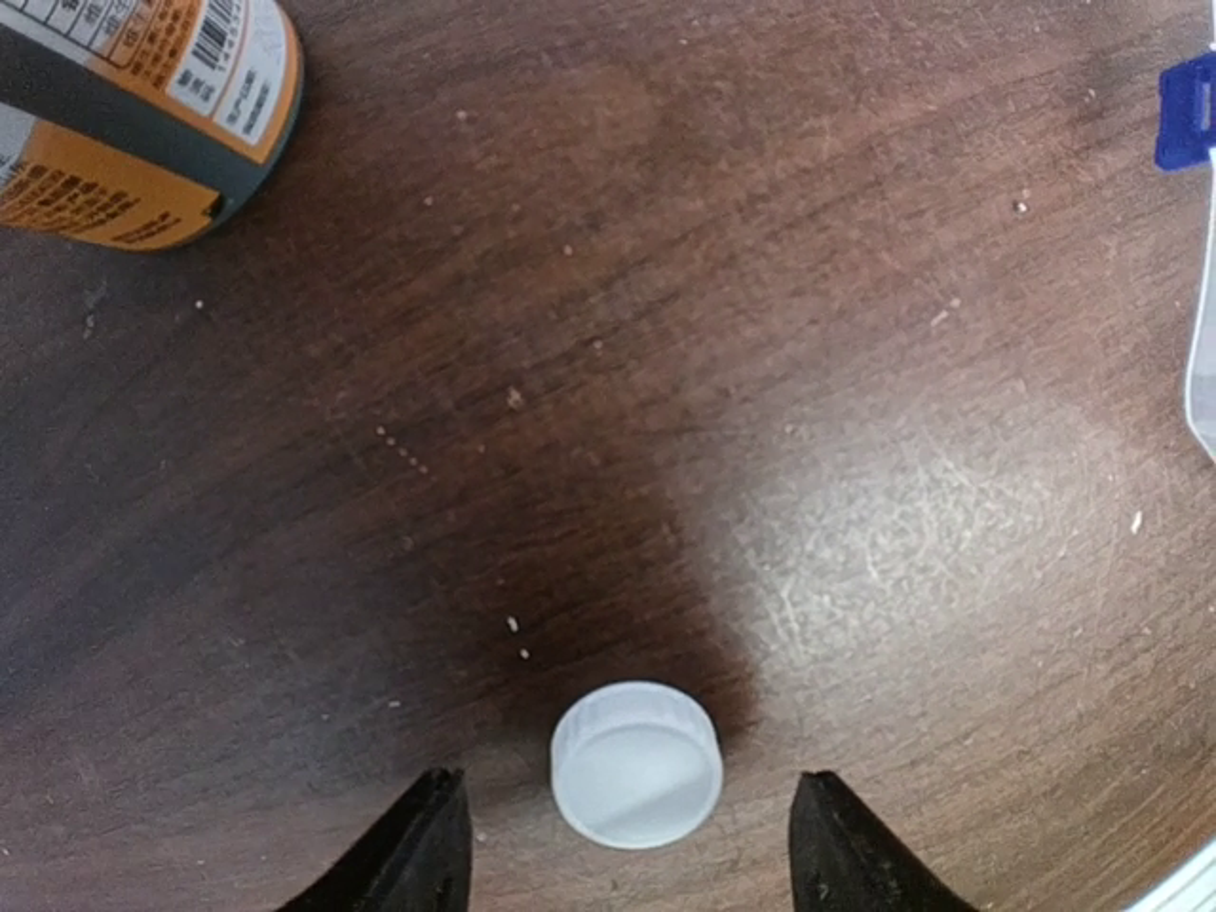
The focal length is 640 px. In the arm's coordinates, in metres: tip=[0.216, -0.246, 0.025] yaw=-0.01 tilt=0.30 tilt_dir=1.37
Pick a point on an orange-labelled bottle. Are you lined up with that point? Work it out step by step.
Orange-labelled bottle: at (143, 105)
Spot straight below the gripper: (631, 791)
Gap right in the image ~ -0.060 m
Gap up in the image ~ 0.101 m
Image right, in the arm's axes = (cos(yaw), sin(yaw)) = (cos(-0.01), sin(-0.01)) = (1.000, -0.010)
Image up, in the arm's axes = (-sin(yaw), cos(yaw)) = (0.010, 1.000)
Move = gap right * image right + gap up * image up = -0.060 * (1.000, -0.010) + 0.101 * (0.010, 1.000) = (-0.059, 0.102) m
Target = tip + move = (0.216, -0.246) + (-0.059, 0.102) = (0.157, -0.144) m
Distance to move = sqrt((-0.059)**2 + 0.102**2) = 0.118 m
Lined up (within 0.02 m)? 0.118 >= 0.02, so no
